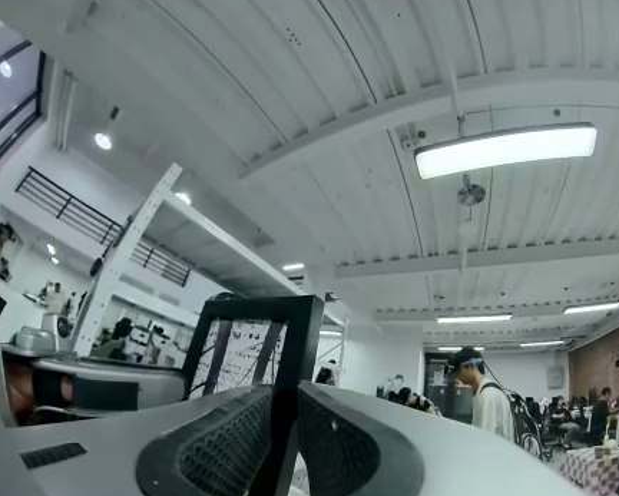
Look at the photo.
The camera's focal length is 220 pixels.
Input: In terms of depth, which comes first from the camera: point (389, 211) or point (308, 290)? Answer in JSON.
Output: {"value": "point (389, 211)"}
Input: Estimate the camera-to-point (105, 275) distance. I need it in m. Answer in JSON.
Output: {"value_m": 0.53}
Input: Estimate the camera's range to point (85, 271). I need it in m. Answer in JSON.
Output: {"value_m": 4.45}
